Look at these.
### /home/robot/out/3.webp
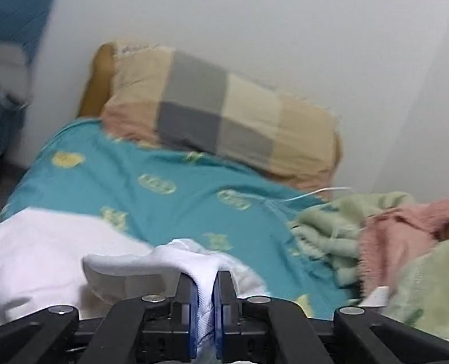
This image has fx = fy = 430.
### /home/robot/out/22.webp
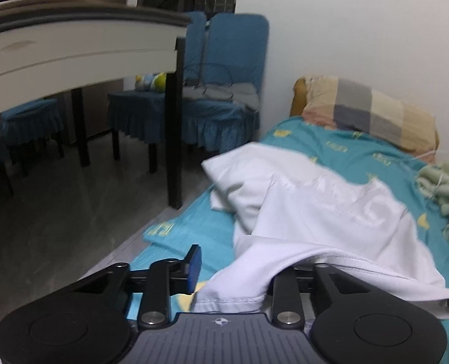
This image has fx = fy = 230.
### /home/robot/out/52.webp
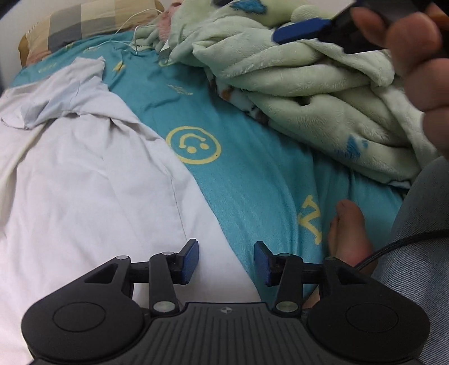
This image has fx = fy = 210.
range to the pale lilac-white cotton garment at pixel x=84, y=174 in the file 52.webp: 18.1 centimeters.
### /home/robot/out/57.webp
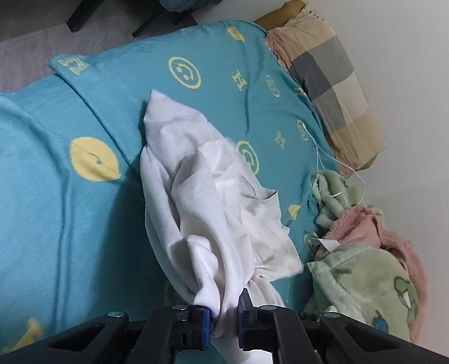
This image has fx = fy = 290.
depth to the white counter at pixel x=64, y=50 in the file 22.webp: 34.3 centimeters.
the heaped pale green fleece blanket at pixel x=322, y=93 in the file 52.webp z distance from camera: 25.0 centimeters.
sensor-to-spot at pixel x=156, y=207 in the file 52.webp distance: 18.1 centimeters.
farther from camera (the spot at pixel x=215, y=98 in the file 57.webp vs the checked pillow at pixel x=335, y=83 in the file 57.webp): The checked pillow at pixel x=335, y=83 in the file 57.webp.
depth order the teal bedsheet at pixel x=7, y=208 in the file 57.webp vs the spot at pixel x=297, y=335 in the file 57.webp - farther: The teal bedsheet at pixel x=7, y=208 in the file 57.webp.
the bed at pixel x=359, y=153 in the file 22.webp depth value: 71.1 centimeters.
